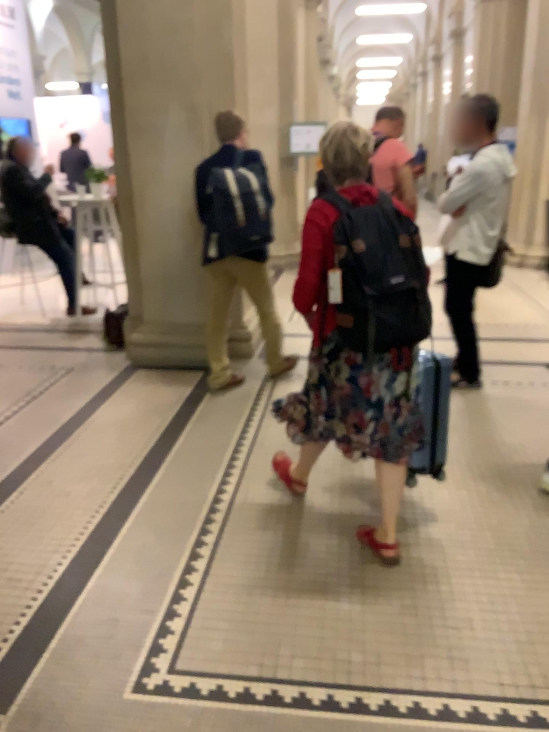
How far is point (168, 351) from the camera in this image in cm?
455

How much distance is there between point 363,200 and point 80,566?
169 cm

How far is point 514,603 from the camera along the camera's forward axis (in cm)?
212

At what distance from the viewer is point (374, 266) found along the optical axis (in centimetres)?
199

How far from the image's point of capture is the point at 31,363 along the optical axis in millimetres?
4562

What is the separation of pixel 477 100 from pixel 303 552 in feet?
8.93

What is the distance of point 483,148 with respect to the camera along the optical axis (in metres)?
3.53

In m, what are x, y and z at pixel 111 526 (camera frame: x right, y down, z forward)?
(-0.68, 0.67, 2.57)

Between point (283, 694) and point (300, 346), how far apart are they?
294cm

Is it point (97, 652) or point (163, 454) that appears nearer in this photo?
point (97, 652)

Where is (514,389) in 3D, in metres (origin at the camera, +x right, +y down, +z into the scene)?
(1.54, 0.16, 3.99)

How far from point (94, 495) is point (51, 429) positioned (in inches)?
33.4

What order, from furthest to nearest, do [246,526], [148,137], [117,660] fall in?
1. [148,137]
2. [246,526]
3. [117,660]

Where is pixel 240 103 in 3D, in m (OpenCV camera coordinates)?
(-0.25, -1.87, 4.44)

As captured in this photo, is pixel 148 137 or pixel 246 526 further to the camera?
pixel 148 137

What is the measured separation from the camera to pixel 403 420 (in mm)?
2264

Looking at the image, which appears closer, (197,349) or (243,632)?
(243,632)

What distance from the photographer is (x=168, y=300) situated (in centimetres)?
448

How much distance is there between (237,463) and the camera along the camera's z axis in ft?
10.1

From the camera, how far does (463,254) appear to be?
3.68 m

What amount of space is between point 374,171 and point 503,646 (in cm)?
244

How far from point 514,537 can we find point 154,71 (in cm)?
348

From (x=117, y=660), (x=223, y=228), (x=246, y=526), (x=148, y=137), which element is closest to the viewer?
(x=117, y=660)
